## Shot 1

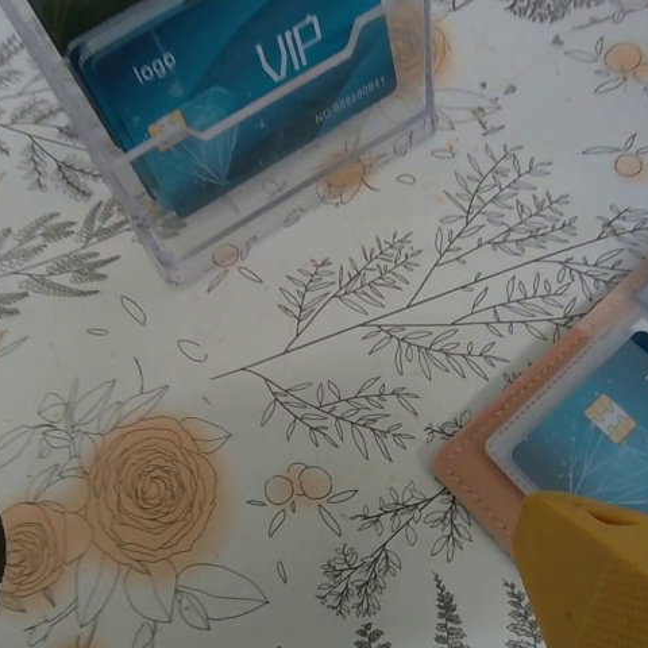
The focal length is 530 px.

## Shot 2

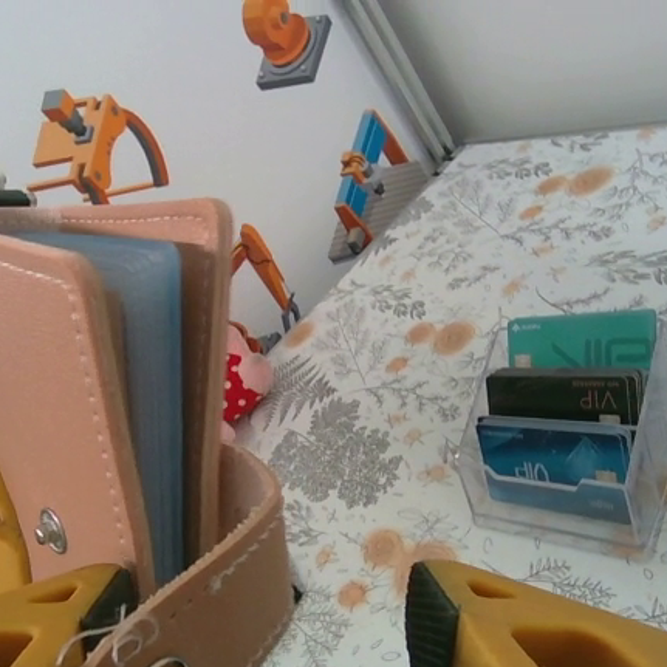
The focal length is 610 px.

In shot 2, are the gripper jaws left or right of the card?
left

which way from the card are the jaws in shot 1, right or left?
left

